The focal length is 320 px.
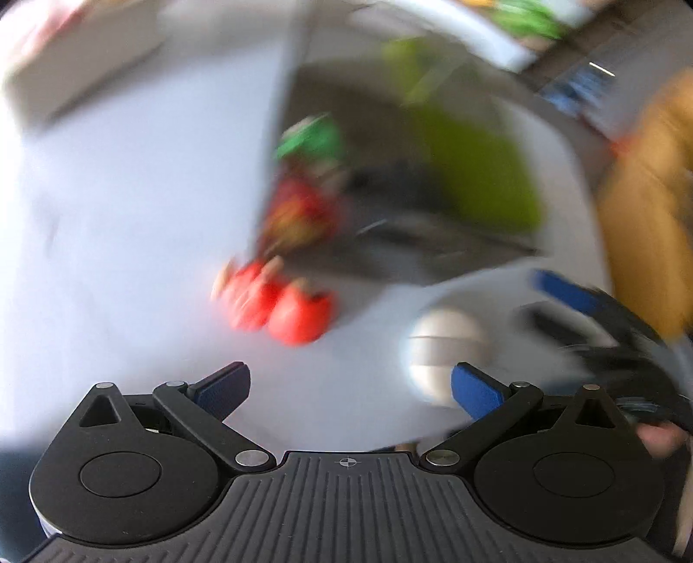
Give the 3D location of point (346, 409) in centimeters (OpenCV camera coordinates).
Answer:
(-0.1, 11.3, 28.5)

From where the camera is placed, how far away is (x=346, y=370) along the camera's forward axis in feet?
0.966

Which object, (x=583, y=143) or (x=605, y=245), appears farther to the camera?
(x=583, y=143)

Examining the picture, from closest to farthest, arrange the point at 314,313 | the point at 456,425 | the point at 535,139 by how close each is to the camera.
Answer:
the point at 314,313
the point at 456,425
the point at 535,139

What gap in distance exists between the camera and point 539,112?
155.9 centimetres

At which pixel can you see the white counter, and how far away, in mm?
(129, 216), 244 mm

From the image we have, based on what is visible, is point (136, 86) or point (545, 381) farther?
point (545, 381)

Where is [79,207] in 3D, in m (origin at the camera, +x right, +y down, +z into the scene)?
(-0.252, -0.073, 0.223)

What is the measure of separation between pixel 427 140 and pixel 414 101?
7.7cm

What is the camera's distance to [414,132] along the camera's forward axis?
0.404 metres

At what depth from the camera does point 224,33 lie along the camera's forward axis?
33.1cm

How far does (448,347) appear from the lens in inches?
11.76

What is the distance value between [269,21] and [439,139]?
321mm

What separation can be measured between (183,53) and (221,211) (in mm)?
247

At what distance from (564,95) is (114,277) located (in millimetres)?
2731

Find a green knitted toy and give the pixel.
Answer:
[309,138]

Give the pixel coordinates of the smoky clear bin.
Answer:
[434,259]

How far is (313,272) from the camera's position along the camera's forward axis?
30.4 cm

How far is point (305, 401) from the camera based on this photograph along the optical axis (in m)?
0.272

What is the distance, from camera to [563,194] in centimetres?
57.9
